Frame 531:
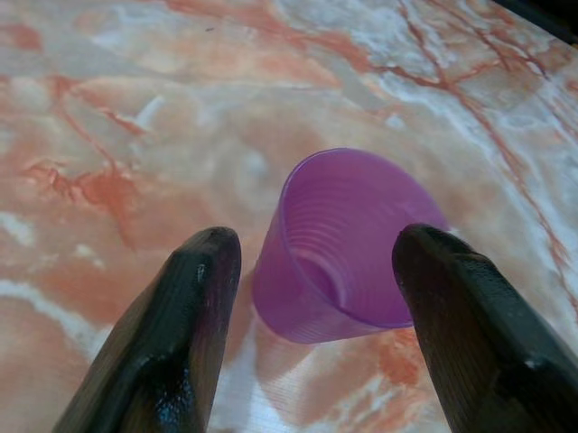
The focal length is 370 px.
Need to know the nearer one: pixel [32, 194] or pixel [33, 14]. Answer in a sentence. Measured from the camera, the closer of pixel [32, 194] and pixel [33, 14] is pixel [32, 194].
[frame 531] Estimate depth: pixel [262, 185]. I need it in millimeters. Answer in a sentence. The range from the camera to pixel [262, 185] is 234 mm.
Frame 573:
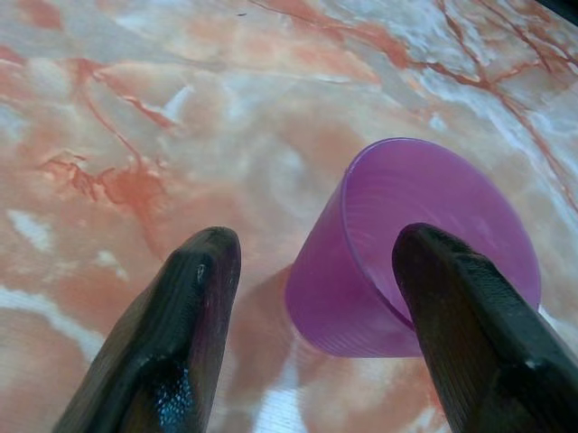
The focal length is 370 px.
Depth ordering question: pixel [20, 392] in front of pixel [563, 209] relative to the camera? yes
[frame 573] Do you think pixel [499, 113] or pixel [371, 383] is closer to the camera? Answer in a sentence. From the camera's viewpoint, the closer of pixel [499, 113] and pixel [371, 383] is pixel [371, 383].
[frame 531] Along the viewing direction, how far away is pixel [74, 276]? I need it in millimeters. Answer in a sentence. The distance from the camera to pixel [74, 276] is 168 mm.
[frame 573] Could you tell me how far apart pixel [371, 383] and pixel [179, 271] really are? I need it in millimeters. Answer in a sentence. The distance of pixel [371, 383] from pixel [179, 271] is about 133 mm.
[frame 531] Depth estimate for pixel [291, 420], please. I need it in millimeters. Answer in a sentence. The camera is separated from pixel [291, 420] by 170 mm.
